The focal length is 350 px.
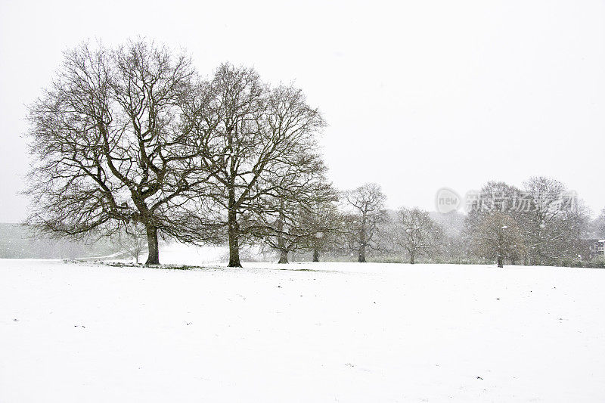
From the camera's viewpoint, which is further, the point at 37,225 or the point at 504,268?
the point at 504,268

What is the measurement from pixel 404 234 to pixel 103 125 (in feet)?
150

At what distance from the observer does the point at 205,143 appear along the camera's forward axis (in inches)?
782

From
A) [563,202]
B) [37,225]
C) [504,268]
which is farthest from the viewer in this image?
[563,202]

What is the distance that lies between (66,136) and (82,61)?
468 centimetres

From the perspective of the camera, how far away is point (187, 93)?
1931cm

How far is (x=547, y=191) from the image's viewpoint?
156 ft

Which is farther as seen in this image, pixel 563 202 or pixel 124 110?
pixel 563 202

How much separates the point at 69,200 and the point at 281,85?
45.1 ft

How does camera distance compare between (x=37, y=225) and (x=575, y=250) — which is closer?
(x=37, y=225)

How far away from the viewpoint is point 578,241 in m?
49.5

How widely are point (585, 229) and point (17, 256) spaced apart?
105193mm

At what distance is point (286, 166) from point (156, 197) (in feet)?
25.8

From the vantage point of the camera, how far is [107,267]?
53.7 ft

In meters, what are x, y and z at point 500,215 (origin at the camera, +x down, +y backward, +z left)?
(1.64, -39.69, -22.51)

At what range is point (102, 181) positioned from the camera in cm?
1883

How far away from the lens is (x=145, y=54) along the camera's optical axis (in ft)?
63.7

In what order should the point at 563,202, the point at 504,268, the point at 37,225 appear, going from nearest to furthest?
the point at 37,225 < the point at 504,268 < the point at 563,202

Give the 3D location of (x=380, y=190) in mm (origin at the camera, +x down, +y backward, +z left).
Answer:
(-1524, -46844, -10416)

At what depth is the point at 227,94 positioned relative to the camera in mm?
20562

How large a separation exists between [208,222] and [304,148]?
7.44 m

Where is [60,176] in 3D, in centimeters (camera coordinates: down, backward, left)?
(-131, -1834, 1275)

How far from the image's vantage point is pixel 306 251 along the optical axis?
2564cm
